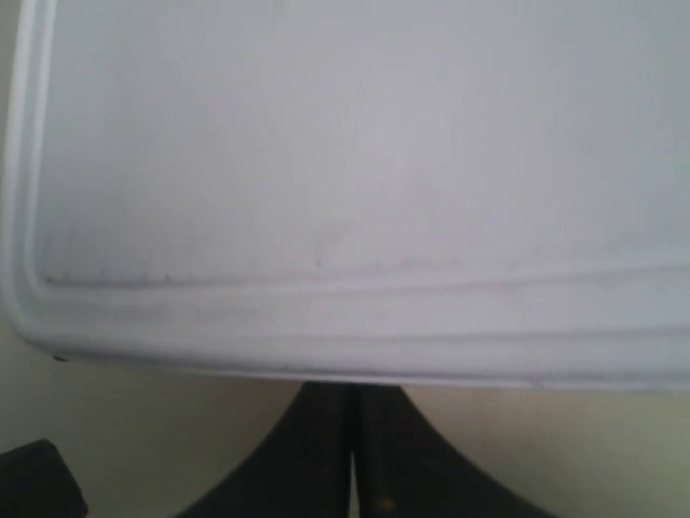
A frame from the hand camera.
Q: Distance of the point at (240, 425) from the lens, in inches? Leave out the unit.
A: 8
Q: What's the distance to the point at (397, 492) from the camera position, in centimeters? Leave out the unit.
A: 7
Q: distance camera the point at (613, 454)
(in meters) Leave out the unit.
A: 0.13
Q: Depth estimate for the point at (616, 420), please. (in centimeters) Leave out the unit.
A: 13
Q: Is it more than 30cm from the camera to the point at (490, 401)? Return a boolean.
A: false
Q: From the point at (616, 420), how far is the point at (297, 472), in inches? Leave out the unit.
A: 4
